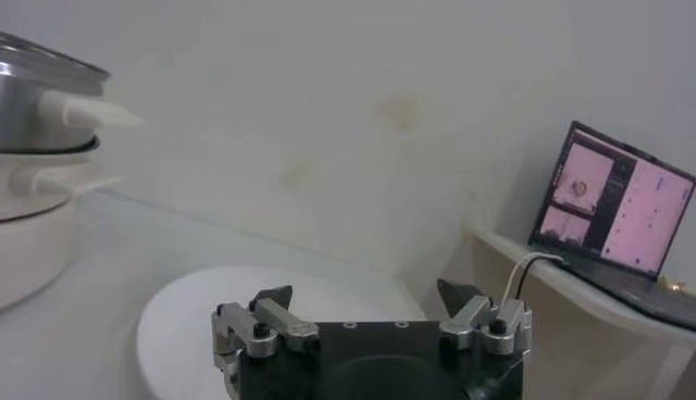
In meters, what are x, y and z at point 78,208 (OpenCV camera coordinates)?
(-0.422, 0.006, 0.552)

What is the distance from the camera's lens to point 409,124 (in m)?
0.72

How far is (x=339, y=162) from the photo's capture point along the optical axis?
0.71m

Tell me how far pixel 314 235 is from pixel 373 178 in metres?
0.17

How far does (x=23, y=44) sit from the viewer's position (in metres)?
0.39

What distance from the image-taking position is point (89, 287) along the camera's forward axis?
386mm

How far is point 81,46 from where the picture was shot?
593 mm

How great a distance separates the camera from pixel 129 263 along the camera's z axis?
0.46 m

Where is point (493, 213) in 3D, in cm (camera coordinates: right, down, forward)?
(30.9, 2.0, 78.8)

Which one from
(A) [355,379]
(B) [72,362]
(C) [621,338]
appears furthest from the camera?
(C) [621,338]

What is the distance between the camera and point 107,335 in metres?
0.33

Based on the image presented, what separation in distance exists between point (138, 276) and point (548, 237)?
0.70 meters

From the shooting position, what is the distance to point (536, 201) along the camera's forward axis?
79.7 centimetres

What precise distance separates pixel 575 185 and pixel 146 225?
0.79 m

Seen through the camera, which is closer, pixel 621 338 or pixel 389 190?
pixel 389 190

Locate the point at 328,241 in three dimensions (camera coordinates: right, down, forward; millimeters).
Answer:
(-47, 77, 741)

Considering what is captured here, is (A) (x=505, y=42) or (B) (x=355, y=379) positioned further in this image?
(A) (x=505, y=42)

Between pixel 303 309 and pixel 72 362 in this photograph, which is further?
pixel 303 309

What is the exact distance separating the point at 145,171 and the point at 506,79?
0.72 meters

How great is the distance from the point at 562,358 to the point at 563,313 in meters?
0.13

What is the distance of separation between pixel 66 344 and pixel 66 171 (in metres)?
0.15

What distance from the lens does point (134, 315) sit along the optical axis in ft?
1.21

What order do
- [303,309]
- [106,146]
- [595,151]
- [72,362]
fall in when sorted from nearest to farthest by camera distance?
[72,362], [303,309], [106,146], [595,151]
